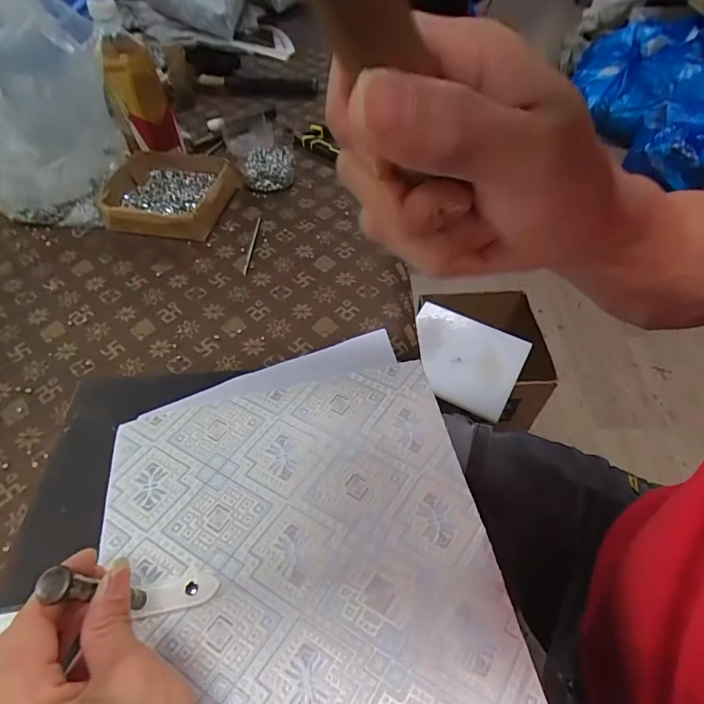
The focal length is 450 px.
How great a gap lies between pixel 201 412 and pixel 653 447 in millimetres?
1155

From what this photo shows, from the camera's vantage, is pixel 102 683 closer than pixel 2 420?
Yes

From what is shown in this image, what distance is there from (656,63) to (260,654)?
2.72 meters

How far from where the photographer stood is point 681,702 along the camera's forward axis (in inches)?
11.04

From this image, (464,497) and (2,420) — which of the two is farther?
(2,420)

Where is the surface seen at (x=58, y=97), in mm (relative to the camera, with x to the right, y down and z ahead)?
(-318, -277, 484)

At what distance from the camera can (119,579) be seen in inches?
9.67

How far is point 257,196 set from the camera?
1.886 feet

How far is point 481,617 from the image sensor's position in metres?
0.29

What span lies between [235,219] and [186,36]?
61.5 cm

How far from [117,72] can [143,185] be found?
0.406 feet

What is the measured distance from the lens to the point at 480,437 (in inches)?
19.30

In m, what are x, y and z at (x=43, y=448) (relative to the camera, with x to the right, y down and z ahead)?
(-0.261, 0.081, 0.376)

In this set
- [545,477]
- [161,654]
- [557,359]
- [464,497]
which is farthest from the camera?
[557,359]

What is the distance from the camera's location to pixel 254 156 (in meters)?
0.57

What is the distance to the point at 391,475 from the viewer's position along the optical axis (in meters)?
0.34

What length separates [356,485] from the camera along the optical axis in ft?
1.10

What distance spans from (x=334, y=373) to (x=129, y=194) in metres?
0.37

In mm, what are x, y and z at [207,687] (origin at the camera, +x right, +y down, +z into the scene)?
(-86, 198, 263)

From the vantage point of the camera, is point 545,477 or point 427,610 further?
point 545,477

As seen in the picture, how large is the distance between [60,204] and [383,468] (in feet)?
1.60

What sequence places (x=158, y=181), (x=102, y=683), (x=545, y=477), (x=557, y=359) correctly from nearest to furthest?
(x=102, y=683), (x=545, y=477), (x=158, y=181), (x=557, y=359)

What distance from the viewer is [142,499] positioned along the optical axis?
0.33m
